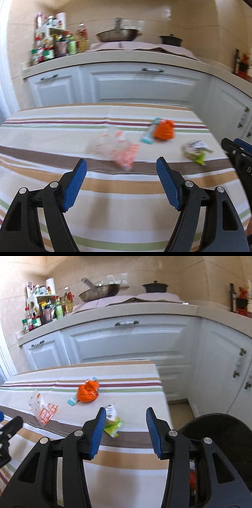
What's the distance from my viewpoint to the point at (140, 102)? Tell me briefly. 27.7 inches.
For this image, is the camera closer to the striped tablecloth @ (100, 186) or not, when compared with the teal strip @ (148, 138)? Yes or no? yes
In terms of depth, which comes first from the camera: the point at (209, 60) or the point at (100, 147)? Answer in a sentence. The nearer one is the point at (100, 147).
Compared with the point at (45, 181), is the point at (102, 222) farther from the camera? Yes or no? no
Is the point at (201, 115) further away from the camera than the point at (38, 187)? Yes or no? yes
